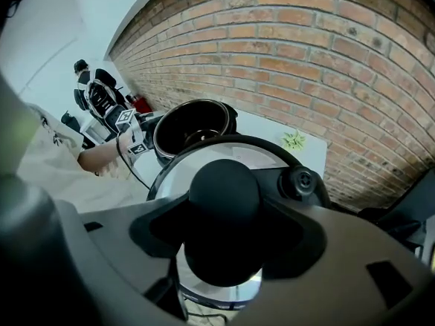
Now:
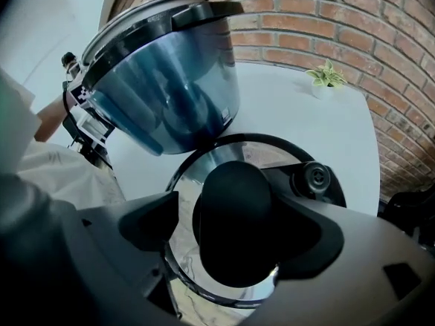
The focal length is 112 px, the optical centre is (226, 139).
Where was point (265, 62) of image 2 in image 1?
[258, 114]
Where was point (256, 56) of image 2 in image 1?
[252, 108]
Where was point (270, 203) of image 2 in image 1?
on the gripper
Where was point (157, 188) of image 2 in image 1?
hidden
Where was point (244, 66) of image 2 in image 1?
[242, 115]
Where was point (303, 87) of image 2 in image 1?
[279, 141]
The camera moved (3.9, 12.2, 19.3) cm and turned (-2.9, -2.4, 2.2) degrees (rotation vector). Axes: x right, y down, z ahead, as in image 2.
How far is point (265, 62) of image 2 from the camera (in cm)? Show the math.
Match in image 1: (258, 114)
Lens distortion: too large to triangulate
Estimated depth ~ 36.5 cm
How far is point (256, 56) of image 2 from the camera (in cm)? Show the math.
Match in image 1: (252, 108)
Lens distortion: too large to triangulate
Estimated depth ~ 36.6 cm
